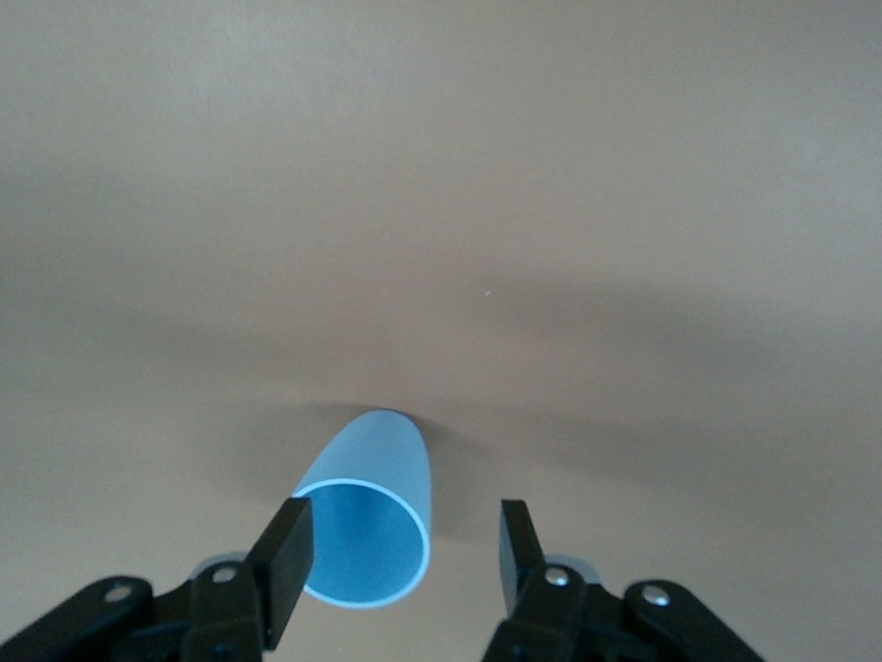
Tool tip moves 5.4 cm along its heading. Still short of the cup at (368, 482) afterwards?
Yes
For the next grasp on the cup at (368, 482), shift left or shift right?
left
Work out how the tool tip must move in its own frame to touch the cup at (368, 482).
2.4 cm left; 2.1 cm down; 8.7 cm forward
